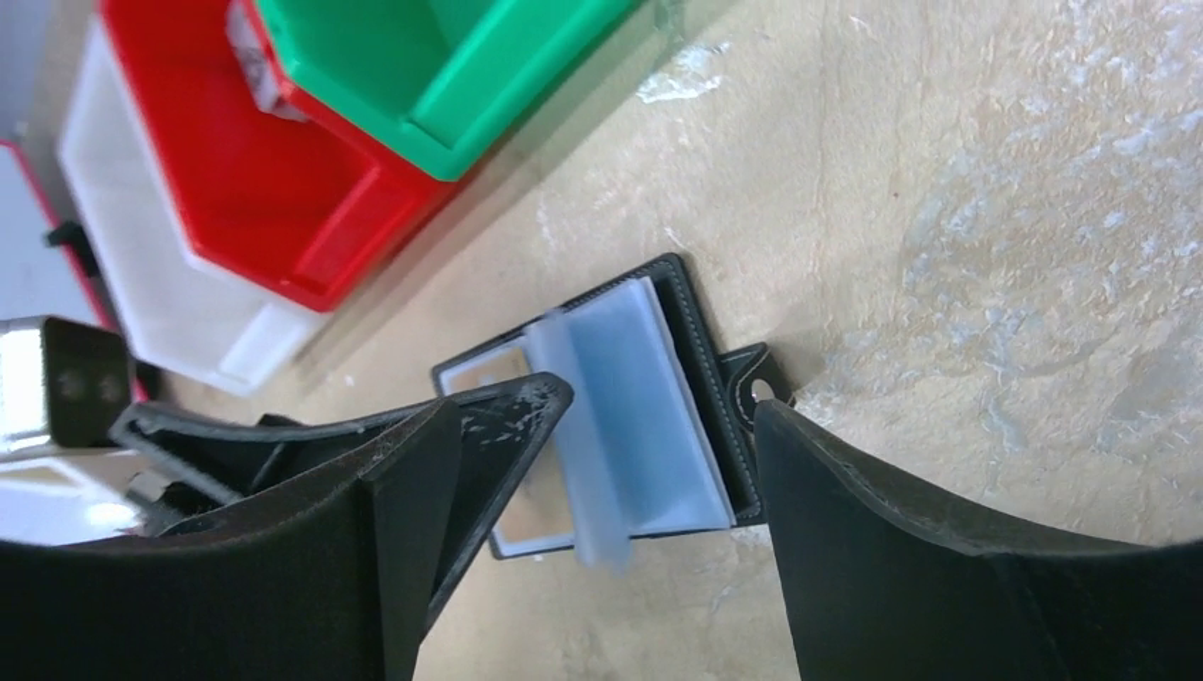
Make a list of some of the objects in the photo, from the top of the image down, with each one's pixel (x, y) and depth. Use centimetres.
green plastic bin: [436, 82], 21.6 cm
red plastic bin: [302, 212], 31.6 cm
white plastic bin: [192, 319], 37.3 cm

